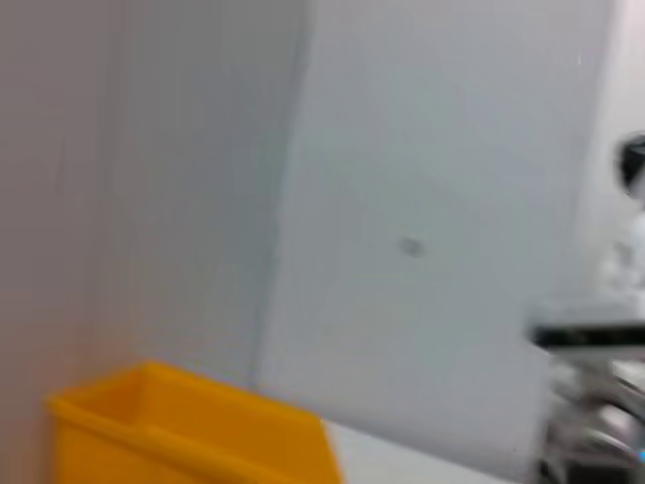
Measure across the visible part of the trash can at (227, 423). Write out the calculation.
Real size: about 22.0 cm
Endpoints: (55, 423), (321, 423)
Apparent size = 321 - 55 = 266 px
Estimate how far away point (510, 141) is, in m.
0.820
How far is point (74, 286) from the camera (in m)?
0.501
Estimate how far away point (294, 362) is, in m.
0.910
